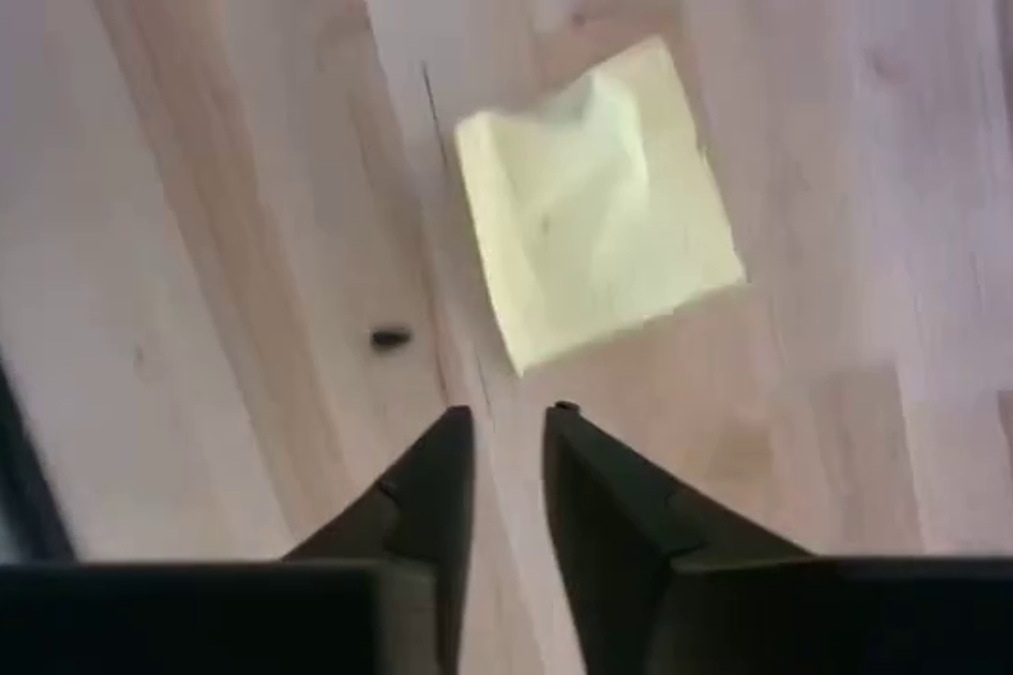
is the yellow sticky note @ (599, 214) over 100 millimetres wide
Answer: no
